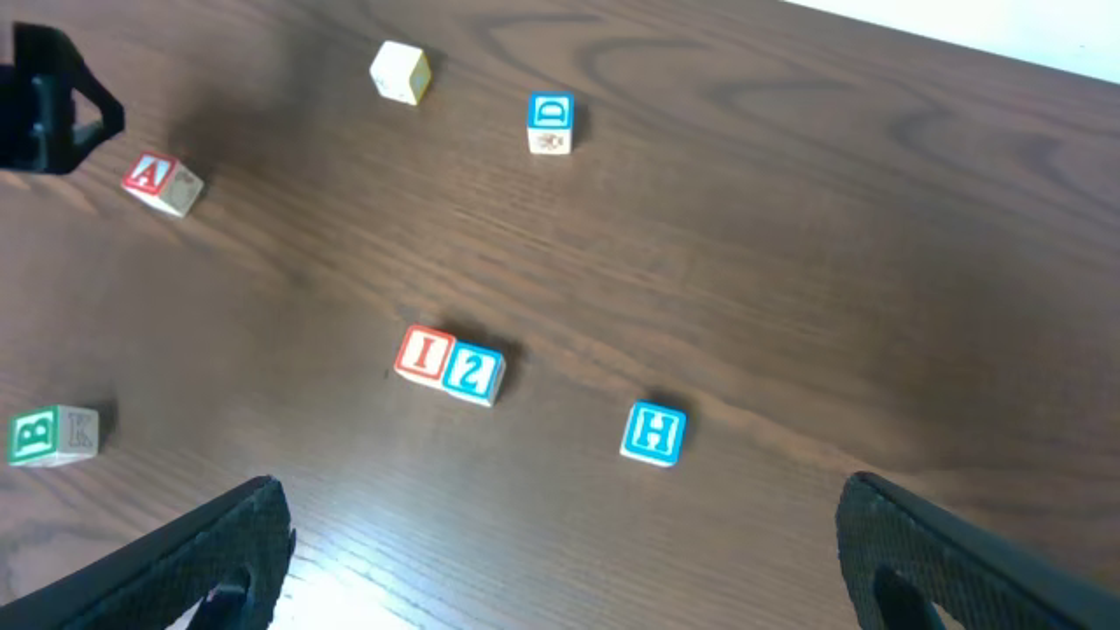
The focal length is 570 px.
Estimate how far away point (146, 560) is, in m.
0.068
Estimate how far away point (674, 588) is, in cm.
32.8
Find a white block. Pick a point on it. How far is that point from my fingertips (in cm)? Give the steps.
Where the fingertips would meet: at (553, 521), depth: about 9.5 cm
White block: at (398, 70), depth: about 40.4 cm
Forward = object depth - fingertip depth = 40.4 - 9.5 = 30.9 cm
Right of the fingertips: about -11.2 cm
Down from the fingertips: about -20.7 cm
Straight-line distance = sqrt(forward^2 + right^2 + down^2) = sqrt(30.9^2 + (-11.2)^2 + (-20.7)^2) = 38.8 cm
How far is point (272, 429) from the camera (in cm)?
36.2
